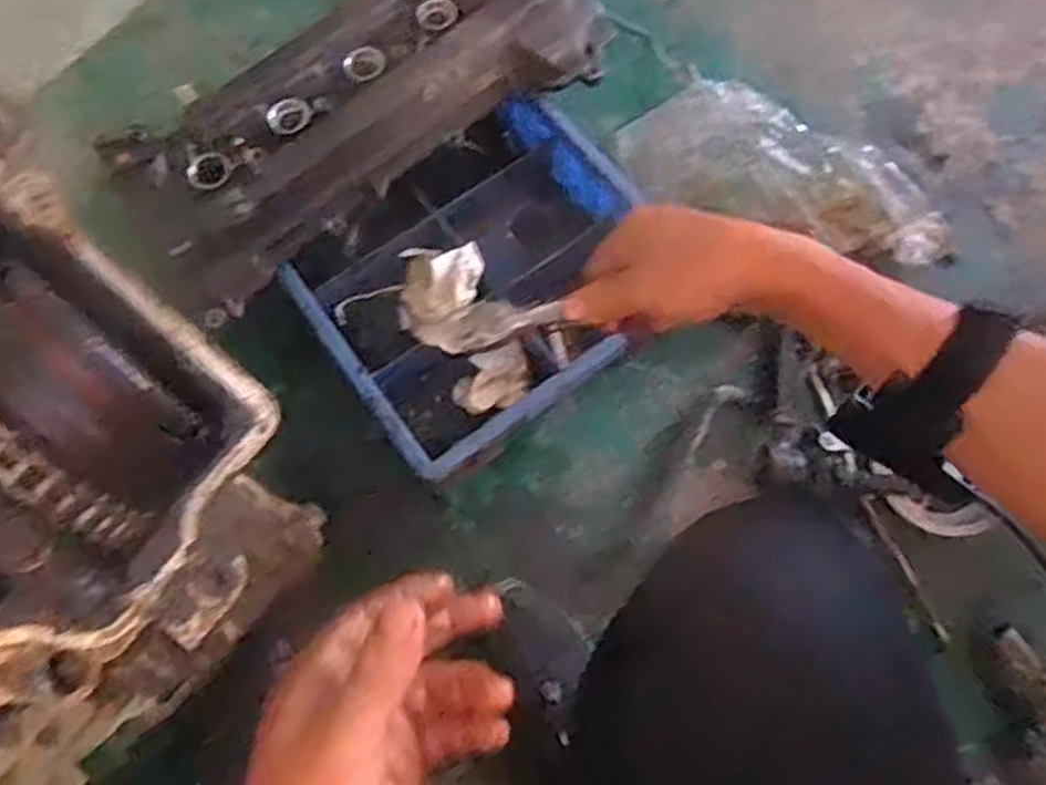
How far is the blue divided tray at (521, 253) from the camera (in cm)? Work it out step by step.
Edges: (348, 382), (629, 182)
Physical size ≈ 33.4 cm
Size in pixels = sqrt((629 - 348)^2 + (382 - 182)^2) = 345 px
Focal length ≈ 820 px
Distance from the camera = focal length * physical size / size in pixels = 820 * 33.4 / 345 = 79.4 cm
